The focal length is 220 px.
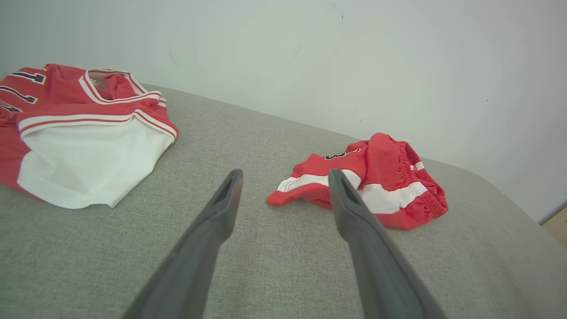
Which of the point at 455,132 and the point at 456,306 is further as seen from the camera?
the point at 455,132

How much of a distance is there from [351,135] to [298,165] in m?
0.46

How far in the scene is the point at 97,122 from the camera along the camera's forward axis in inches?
8.92

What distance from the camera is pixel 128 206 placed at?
200 millimetres

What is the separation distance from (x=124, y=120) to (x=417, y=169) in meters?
0.46

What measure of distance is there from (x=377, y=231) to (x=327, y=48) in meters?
0.59

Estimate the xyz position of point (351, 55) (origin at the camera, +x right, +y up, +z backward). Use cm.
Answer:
(18.8, 26.3, -57.7)

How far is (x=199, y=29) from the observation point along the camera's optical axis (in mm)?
526

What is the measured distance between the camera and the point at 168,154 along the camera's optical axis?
264 mm

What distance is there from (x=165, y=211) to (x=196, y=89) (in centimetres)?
47.8

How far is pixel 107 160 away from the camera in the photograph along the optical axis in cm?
21.7

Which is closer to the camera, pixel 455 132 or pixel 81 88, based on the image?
pixel 81 88

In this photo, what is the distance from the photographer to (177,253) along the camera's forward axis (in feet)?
0.21

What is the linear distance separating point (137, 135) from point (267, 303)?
21.5 centimetres

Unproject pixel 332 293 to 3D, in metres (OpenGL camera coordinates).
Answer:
(0.046, -0.129, -0.196)

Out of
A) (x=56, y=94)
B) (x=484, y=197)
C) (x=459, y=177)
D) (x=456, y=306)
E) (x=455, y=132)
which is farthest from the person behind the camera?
(x=455, y=132)

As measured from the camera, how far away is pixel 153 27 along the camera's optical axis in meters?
0.52

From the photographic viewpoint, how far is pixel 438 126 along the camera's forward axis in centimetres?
70.4

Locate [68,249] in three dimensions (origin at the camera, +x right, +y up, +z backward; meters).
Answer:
(-0.166, -0.075, -0.161)

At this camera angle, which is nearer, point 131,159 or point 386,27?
point 131,159

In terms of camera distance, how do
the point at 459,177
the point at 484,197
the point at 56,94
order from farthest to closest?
the point at 459,177
the point at 484,197
the point at 56,94

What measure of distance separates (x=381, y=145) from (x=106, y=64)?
0.69 m

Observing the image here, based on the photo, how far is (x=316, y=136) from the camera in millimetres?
437
